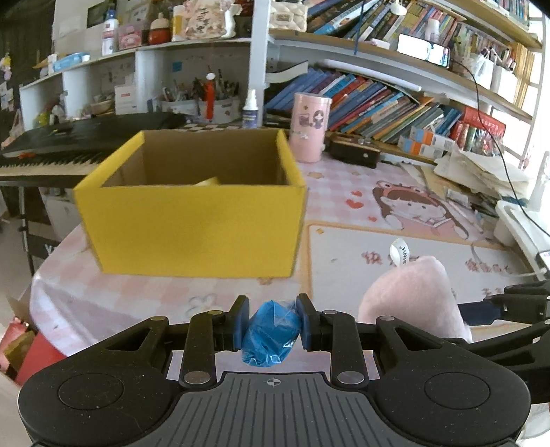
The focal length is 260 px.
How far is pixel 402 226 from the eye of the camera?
1.371 ft

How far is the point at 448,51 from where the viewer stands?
0.490m

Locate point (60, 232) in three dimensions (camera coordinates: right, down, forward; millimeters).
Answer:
(-1187, 28, 1095)

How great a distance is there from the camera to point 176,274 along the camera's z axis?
279mm

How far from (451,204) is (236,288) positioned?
0.537 metres

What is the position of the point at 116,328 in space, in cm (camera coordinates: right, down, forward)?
(-16.4, 10.6, 21.9)

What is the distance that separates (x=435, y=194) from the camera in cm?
55.7

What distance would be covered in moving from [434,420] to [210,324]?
0.077 m

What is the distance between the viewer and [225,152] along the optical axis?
41.1cm

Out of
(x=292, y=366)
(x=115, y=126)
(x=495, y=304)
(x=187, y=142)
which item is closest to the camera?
(x=495, y=304)

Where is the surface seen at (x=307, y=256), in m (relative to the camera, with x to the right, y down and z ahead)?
(0.042, 0.042, 0.333)

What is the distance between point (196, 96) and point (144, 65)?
22.7 cm

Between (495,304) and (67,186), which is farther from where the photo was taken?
(67,186)

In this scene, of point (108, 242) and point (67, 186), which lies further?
point (67, 186)

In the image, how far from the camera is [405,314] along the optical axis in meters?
0.152

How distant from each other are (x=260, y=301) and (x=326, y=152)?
526 mm

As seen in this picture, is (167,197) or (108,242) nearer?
(167,197)

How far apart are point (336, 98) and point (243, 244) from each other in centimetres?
62.0

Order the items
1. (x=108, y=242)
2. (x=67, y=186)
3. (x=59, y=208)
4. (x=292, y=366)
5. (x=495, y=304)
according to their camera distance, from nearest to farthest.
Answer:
(x=495, y=304), (x=292, y=366), (x=108, y=242), (x=67, y=186), (x=59, y=208)

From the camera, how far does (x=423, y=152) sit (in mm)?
685

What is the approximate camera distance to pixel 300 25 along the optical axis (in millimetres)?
535

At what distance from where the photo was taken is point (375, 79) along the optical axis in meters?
0.648
